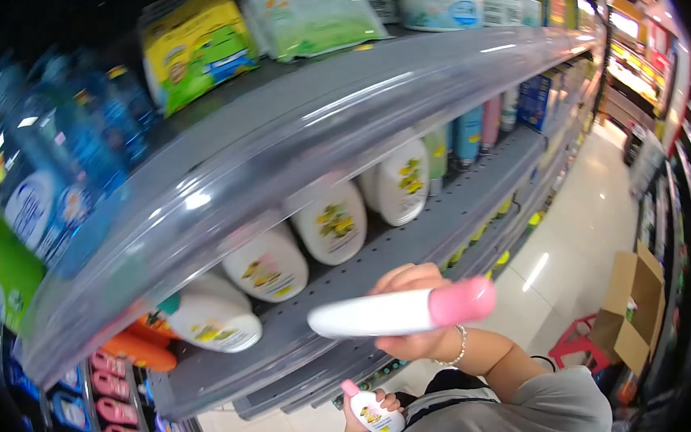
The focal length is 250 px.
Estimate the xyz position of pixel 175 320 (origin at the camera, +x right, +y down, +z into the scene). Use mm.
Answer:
(-155, 96, 172)

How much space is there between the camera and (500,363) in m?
0.255

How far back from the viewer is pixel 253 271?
0.231 metres

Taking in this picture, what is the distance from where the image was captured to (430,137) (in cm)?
28.1

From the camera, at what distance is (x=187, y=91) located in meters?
0.171

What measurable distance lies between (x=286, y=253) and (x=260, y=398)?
0.384 metres

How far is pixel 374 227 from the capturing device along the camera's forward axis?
1.076 feet

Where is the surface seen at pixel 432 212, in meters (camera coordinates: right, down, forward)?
(0.126, -0.005, 0.345)

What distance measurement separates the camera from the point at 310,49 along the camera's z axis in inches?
6.91

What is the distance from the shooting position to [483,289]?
0.114 metres

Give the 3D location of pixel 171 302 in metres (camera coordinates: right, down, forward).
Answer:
(-0.149, 0.075, 0.165)

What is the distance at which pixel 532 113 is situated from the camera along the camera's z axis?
1.319 ft

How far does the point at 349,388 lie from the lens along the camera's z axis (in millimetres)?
391
